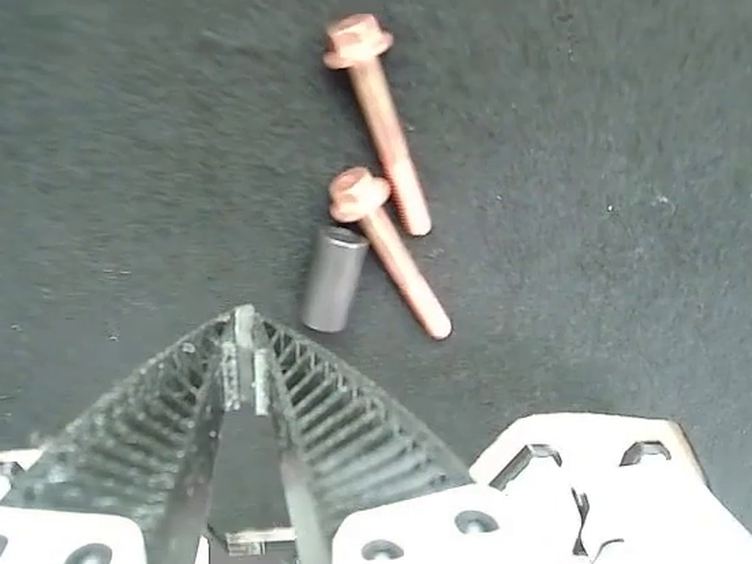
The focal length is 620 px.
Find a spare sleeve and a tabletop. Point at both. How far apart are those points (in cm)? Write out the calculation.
Spare sleeve: at (333, 279), depth ≈ 21.1 cm
Tabletop: at (45, 131), depth ≈ 19.0 cm
Offset in the image plane ≈ 10.0 cm
Depth offset = 21.1 - 19.0 = 2.1 cm
Distance = sqrt(offset in the image plane^2 + depth offset^2) = sqrt(10.0^2 + 2.1^2) = 10.2 cm
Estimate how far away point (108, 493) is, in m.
0.083
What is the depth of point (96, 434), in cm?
9.2
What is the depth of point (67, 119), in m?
0.189
